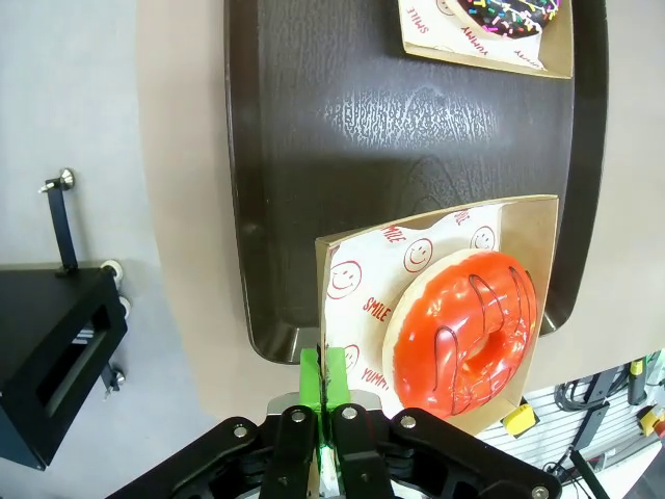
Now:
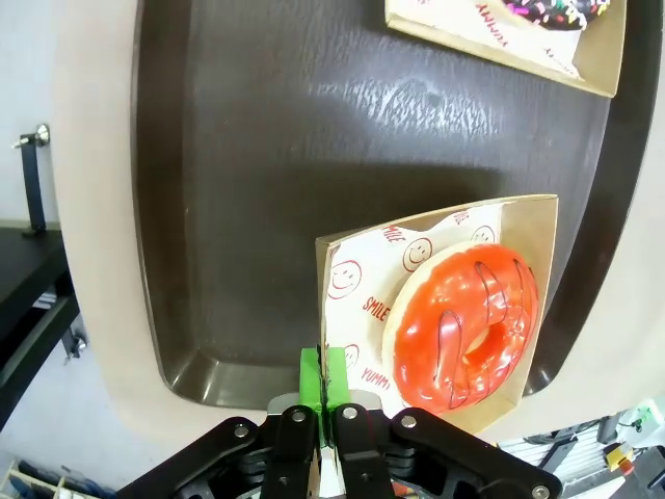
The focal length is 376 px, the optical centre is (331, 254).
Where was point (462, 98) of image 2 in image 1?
[461, 96]
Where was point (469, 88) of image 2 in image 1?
[464, 89]
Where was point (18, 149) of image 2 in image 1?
[44, 193]
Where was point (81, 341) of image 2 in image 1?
[119, 374]
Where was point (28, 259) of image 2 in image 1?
[66, 296]
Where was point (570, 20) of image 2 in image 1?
[529, 28]
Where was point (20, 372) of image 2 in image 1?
[67, 404]
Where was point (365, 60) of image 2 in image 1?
[389, 78]
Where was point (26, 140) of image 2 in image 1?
[52, 185]
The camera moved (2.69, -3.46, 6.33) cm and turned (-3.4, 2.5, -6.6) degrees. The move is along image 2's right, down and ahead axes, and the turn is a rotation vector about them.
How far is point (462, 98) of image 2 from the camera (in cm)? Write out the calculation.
In image 1: (461, 96)
Lens distortion: too large to triangulate
Depth ≈ 17.6 cm
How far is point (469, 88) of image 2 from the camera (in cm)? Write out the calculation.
In image 1: (464, 89)
Lens distortion: too large to triangulate
Depth ≈ 17.4 cm
